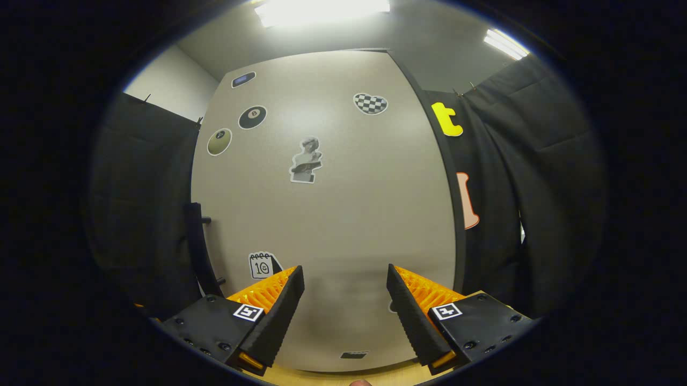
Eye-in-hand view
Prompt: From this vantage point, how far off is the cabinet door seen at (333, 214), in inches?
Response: 7.3 in

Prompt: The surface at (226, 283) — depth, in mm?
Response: 160 mm

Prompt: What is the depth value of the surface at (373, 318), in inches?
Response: 6.7 in

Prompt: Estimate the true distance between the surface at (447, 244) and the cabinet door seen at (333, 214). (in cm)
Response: 15.3 cm

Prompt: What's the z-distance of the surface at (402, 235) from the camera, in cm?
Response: 18.7 cm

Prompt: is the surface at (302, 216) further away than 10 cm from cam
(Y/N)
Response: Y

